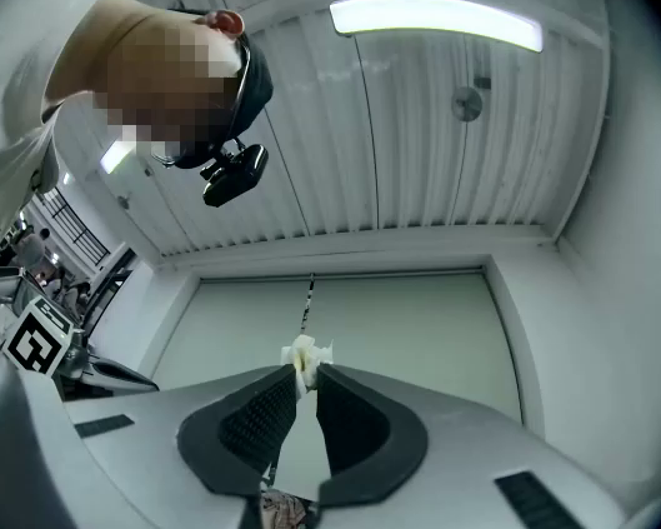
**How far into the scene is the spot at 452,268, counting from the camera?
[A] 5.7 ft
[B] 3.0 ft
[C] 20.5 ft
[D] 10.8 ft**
A

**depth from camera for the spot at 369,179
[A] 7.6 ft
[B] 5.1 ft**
B

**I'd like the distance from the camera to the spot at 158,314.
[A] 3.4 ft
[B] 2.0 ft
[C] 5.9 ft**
C

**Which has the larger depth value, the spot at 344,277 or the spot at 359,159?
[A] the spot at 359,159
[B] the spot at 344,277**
B

